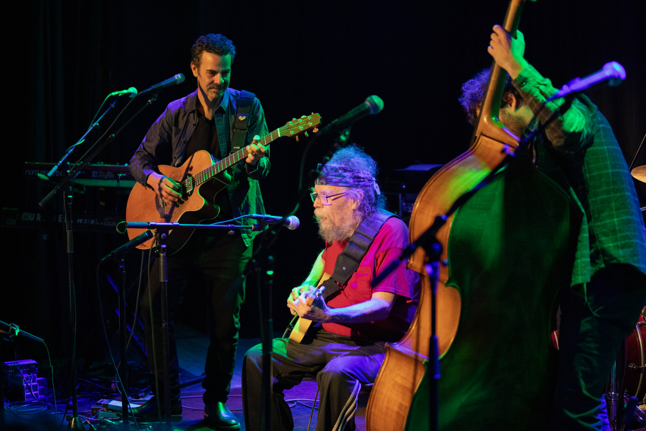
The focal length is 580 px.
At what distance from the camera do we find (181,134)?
392cm

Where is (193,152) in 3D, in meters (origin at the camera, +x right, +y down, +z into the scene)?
(-0.87, -0.42, 3.92)

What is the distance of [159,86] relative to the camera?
357 centimetres

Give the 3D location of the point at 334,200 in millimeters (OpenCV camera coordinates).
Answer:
(60, -80, 3068)

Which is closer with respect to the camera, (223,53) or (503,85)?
(503,85)

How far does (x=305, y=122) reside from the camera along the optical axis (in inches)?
130

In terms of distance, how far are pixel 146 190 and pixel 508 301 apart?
2.80 m

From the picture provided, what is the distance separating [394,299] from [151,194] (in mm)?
2057

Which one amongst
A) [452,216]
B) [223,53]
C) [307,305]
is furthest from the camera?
[223,53]

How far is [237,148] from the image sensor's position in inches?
146

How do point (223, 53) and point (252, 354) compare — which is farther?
point (223, 53)

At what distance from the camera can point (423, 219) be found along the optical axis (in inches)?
83.4

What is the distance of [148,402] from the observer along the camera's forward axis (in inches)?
148

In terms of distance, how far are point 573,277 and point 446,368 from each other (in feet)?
1.78

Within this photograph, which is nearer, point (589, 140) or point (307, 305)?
point (589, 140)

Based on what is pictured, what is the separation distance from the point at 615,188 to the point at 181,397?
348 cm

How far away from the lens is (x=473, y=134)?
221 cm

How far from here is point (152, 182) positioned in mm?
3820

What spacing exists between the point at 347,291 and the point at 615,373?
1.51m

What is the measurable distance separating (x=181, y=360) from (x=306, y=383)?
149 cm

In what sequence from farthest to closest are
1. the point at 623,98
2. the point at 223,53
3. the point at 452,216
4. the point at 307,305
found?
1. the point at 623,98
2. the point at 223,53
3. the point at 307,305
4. the point at 452,216

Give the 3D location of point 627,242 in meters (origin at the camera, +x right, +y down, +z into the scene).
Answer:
(1.06, 0.09, 2.04)

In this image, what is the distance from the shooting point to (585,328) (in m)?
2.06
